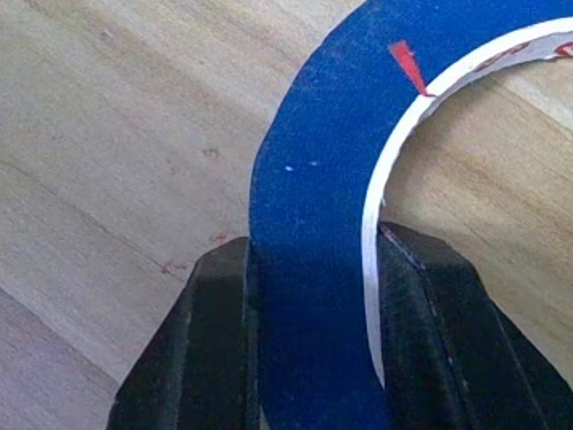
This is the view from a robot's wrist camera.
Measure the straight-line distance from the spot at pixel (340, 152) to the spot at pixel (224, 150). [m]

0.023

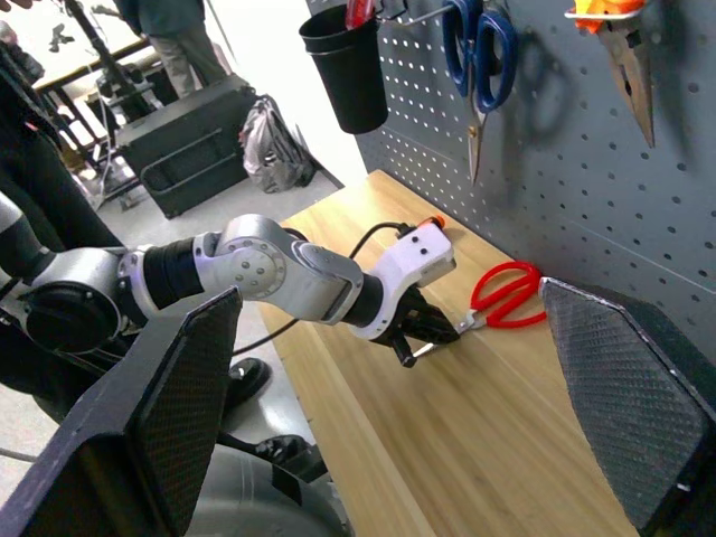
Measure the straight-line distance from the spot at pixel (426, 78) to the spot at pixel (557, 502). [m]

0.418

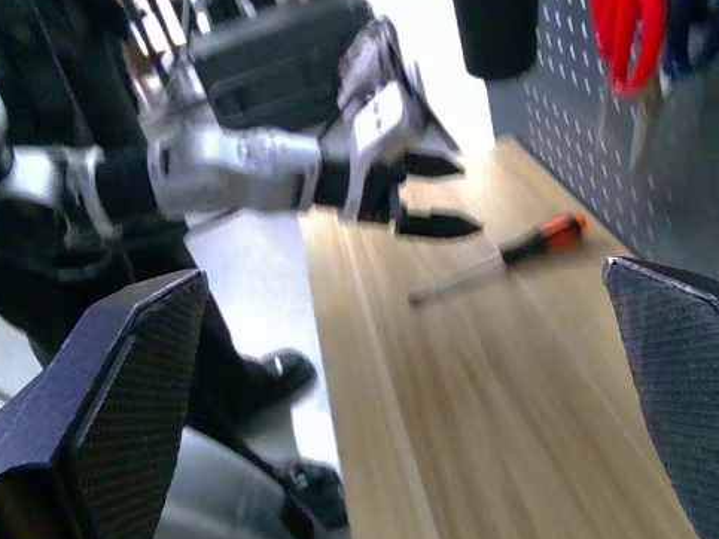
Measure the straight-line distance from the spot at pixel (636, 310) to the spot at pixel (249, 524). [m]

0.484

